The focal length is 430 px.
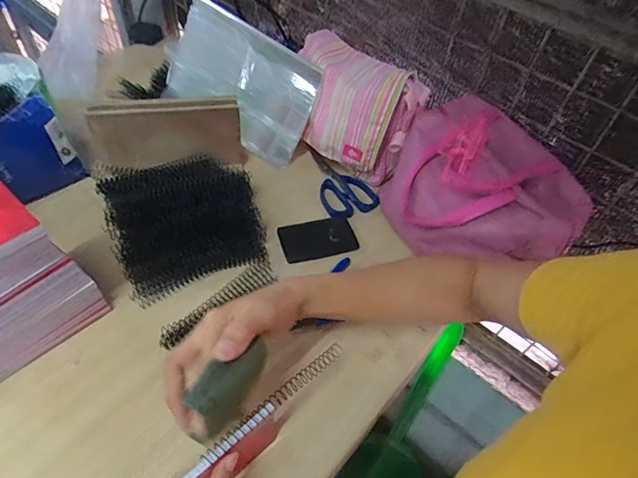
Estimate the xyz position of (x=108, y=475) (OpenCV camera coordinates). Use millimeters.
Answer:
(-194, 218, 391)

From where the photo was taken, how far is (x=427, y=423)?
114.2 cm

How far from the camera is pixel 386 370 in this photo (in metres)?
0.495

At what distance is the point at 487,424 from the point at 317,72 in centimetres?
82.2

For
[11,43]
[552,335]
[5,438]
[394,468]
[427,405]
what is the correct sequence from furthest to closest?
[11,43], [394,468], [427,405], [5,438], [552,335]

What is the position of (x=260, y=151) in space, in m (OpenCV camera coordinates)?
(-0.102, -0.152, 0.737)

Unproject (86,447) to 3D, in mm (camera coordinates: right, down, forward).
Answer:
(-223, 201, 408)

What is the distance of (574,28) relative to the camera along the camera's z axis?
1.675 ft

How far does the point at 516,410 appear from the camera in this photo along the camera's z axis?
864mm

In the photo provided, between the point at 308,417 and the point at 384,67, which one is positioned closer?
the point at 308,417

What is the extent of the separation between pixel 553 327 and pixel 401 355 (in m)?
0.212

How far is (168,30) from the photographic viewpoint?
3.433 ft

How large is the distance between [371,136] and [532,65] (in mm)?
243

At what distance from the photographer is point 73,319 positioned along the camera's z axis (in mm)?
470

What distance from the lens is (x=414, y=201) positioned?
1.861 ft

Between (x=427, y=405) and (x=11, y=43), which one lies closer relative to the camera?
(x=427, y=405)

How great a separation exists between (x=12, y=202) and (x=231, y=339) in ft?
0.827

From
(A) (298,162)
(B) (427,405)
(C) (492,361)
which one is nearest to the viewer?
(A) (298,162)

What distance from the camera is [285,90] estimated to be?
688 mm

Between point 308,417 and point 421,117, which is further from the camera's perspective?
point 421,117

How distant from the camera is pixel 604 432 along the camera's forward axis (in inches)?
9.08

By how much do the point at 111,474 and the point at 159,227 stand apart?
0.279 metres

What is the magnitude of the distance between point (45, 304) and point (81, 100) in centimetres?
50.3
